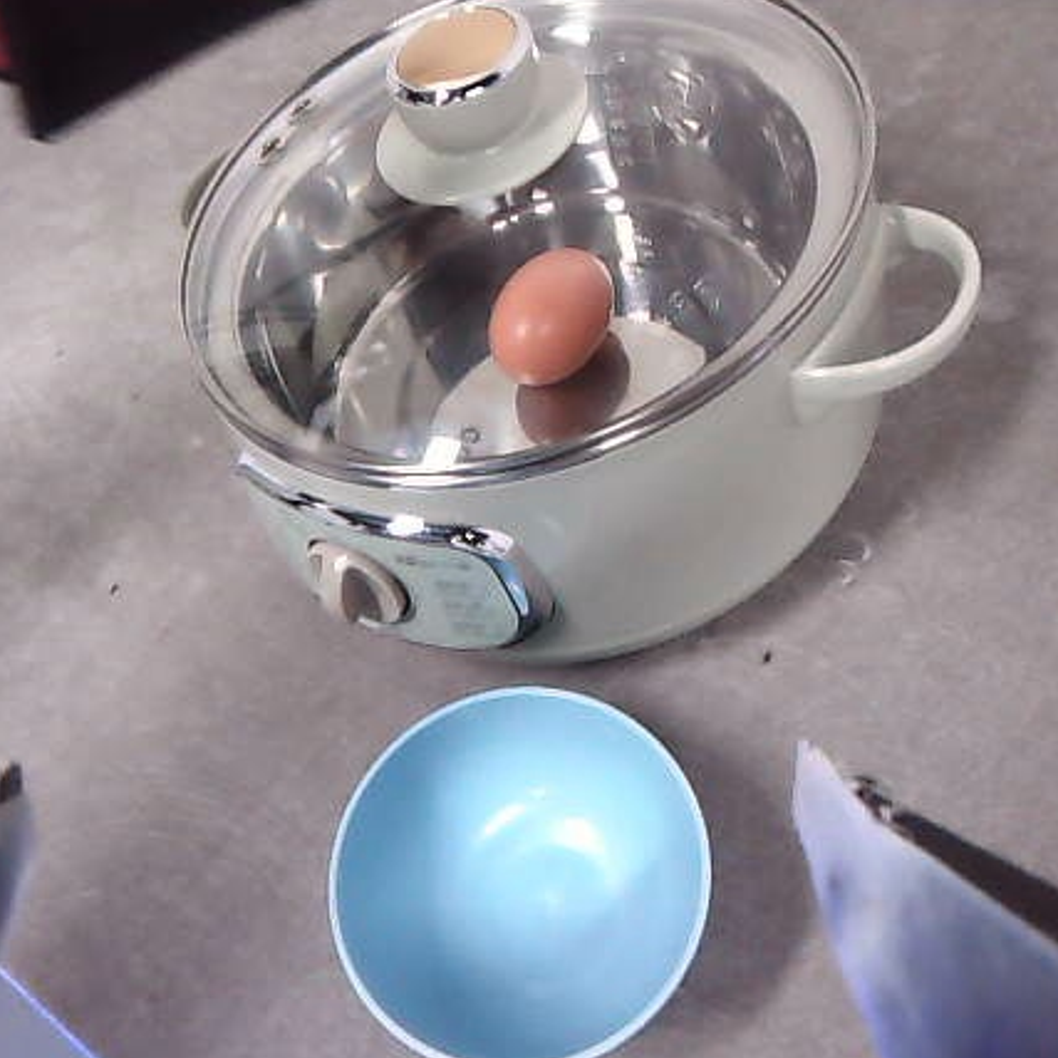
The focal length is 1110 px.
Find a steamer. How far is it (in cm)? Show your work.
Position in the image: (704, 536)
Endpoints: (258, 510), (873, 114)
Apparent span = √((873 - 258)² + (510 - 114)²) = 731 px
Real span ≈ 23.6 cm
Distance = focal length · real span / apparent span = 1110 · 23.6 / 731 = 35.8 cm
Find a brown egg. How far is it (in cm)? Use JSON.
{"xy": [553, 318], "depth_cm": 41.9}
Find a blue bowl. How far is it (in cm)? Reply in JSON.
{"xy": [519, 875], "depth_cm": 39.1}
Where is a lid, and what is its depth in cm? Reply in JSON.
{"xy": [704, 162], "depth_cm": 42.6}
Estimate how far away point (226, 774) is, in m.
0.46
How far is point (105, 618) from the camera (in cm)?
52.6
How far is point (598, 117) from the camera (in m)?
0.43
